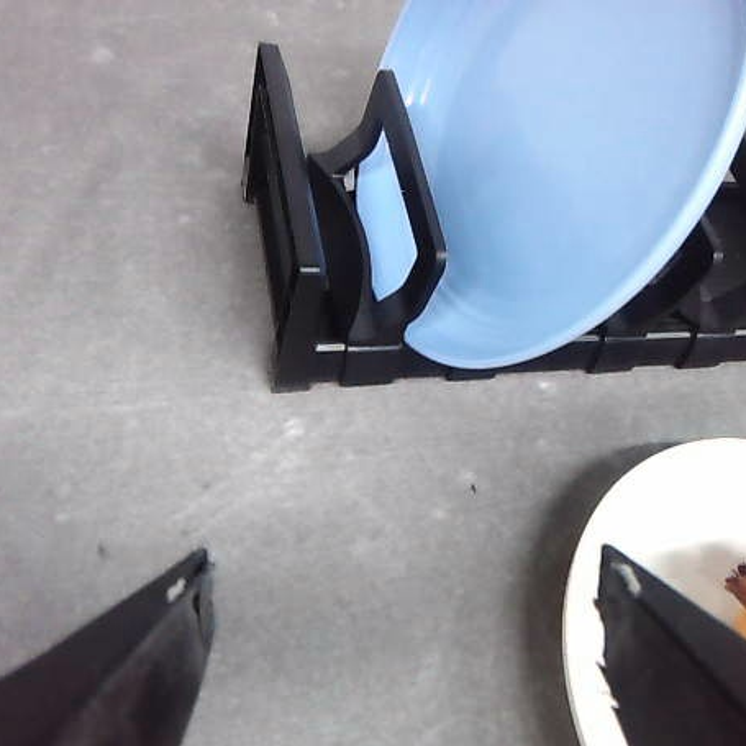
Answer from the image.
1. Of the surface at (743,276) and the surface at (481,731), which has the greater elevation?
The surface at (743,276).
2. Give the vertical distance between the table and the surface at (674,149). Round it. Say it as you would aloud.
Fourteen centimetres.
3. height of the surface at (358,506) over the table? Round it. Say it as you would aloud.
Zero centimetres.
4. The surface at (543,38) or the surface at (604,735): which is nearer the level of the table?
The surface at (604,735).
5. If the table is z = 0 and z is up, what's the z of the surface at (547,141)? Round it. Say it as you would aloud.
Nine centimetres.
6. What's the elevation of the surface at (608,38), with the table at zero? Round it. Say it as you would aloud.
Thirteen centimetres.
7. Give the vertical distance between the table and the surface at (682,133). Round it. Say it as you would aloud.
Fourteen centimetres.
